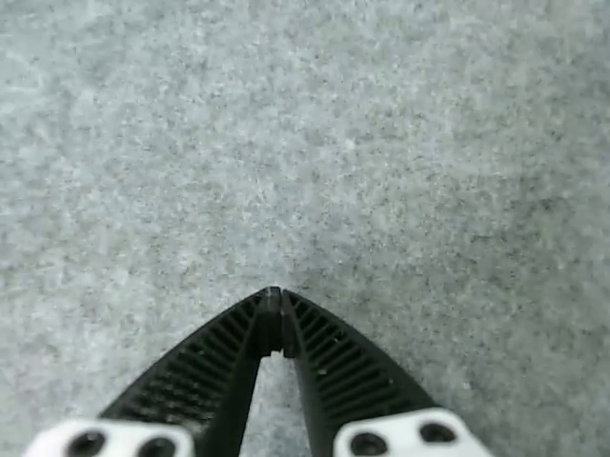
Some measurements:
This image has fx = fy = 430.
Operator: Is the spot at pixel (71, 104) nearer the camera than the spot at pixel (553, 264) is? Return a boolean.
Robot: false
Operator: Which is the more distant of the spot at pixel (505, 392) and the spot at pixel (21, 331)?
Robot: The spot at pixel (21, 331) is deeper.
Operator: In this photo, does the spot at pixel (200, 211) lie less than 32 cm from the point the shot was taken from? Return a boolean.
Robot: true
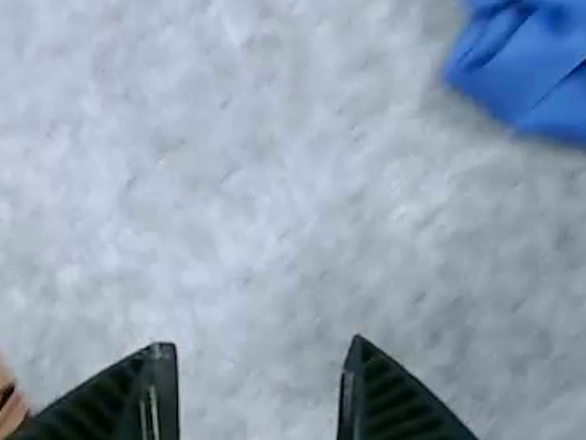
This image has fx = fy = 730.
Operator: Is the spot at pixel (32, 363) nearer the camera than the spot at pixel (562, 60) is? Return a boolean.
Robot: false
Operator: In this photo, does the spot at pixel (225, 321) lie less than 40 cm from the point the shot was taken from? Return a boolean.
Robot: true
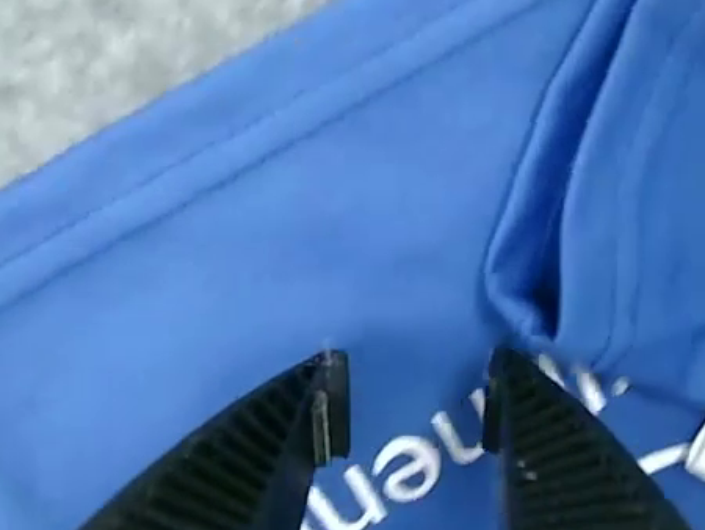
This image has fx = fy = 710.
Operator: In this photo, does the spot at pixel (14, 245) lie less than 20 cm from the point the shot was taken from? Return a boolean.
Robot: true
